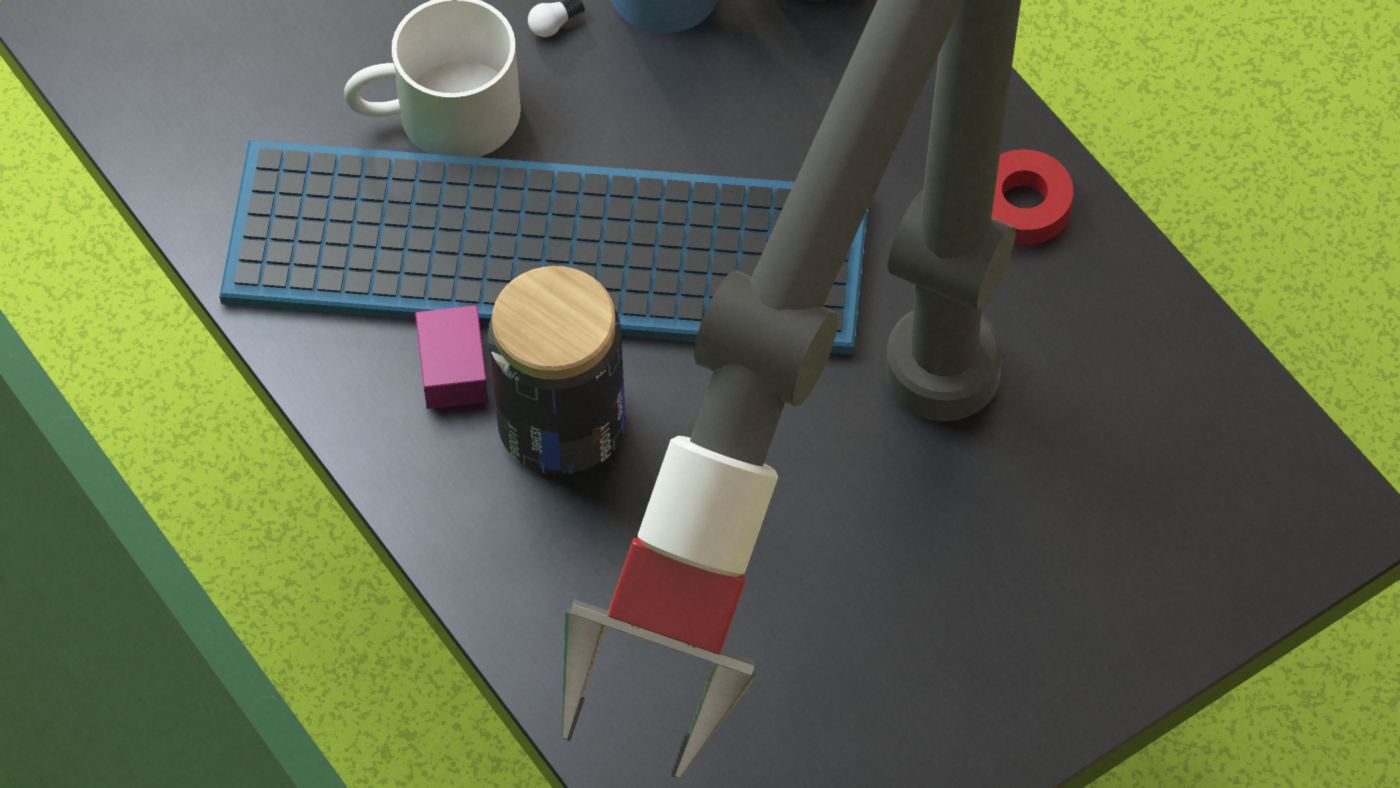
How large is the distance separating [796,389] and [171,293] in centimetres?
133.1

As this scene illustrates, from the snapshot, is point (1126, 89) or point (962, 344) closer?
point (962, 344)

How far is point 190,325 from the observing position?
3611 millimetres

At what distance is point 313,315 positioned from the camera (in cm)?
288.7

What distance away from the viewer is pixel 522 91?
2981mm

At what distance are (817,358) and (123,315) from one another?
132.4cm

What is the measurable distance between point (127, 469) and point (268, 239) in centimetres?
68.3

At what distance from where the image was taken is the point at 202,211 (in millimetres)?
2932

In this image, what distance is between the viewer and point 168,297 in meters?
3.626

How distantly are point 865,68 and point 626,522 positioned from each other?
1.678 ft

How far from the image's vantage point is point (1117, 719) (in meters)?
2.721

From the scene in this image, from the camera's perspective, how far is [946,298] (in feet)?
8.962

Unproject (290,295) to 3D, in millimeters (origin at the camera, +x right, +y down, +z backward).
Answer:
(-279, -67, -2879)

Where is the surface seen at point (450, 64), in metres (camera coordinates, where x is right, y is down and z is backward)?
(-0.176, -0.233, -2.988)

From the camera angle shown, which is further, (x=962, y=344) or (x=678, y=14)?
(x=678, y=14)

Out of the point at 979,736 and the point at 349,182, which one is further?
the point at 349,182

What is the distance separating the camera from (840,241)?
2400mm
